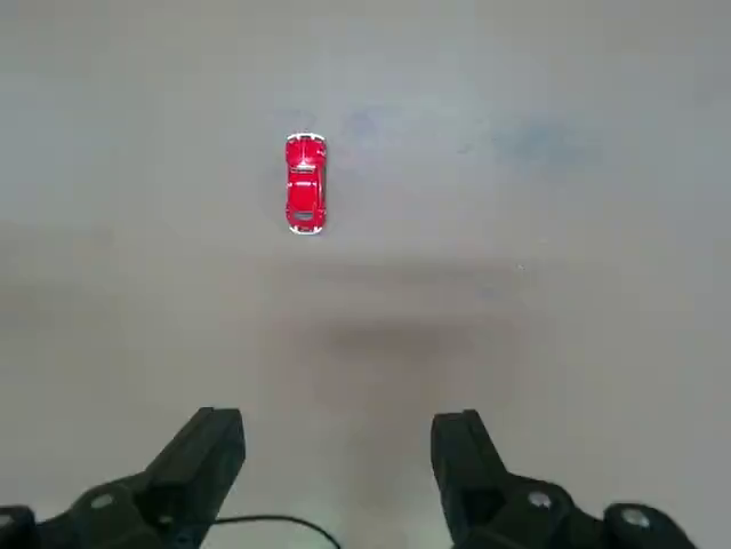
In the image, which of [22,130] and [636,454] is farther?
[636,454]

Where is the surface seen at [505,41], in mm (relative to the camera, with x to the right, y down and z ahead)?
(151, -262, 485)

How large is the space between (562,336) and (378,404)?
0.825 feet

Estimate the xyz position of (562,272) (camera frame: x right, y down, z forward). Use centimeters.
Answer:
(23.7, -0.8, 53.9)

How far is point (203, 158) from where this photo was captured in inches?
20.66

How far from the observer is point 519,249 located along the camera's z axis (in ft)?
1.75

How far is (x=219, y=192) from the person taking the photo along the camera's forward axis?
0.53 m

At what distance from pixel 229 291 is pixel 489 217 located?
0.33m

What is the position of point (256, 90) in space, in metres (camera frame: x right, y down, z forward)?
(-0.130, -0.217, 0.506)

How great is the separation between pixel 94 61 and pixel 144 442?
49.1 cm

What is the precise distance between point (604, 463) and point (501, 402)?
17.1 centimetres

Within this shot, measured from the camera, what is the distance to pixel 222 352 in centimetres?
57.8

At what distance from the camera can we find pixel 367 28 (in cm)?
48.7

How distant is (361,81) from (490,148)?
166mm

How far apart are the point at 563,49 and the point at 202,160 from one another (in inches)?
16.95

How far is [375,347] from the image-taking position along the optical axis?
568 millimetres

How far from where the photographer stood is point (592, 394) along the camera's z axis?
571 millimetres

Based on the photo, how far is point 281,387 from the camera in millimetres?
585

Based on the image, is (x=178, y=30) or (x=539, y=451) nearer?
(x=178, y=30)

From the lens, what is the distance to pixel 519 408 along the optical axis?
57.9 centimetres

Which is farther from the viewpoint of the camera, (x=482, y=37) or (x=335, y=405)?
(x=335, y=405)
